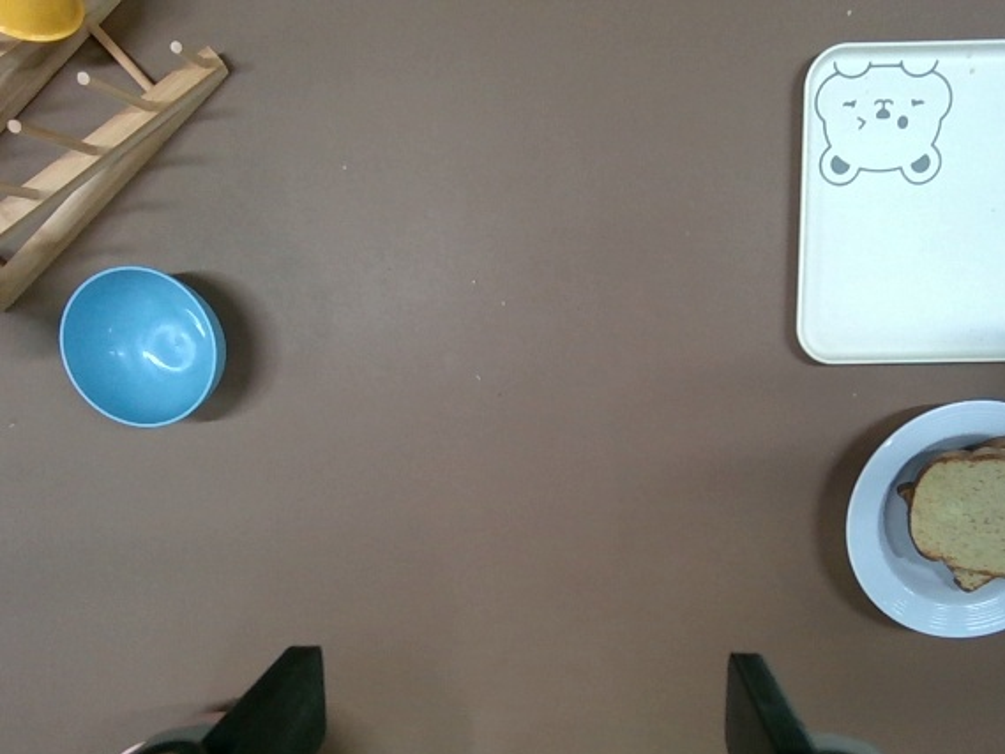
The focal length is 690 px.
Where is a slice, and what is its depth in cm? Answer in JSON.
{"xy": [995, 512], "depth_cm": 57.0}
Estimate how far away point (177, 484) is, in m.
0.647
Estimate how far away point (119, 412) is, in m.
0.593
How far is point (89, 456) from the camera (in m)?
0.644
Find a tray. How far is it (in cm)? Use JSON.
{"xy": [967, 163], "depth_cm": 58.6}
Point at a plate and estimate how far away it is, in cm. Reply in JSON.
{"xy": [912, 587], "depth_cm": 62.9}
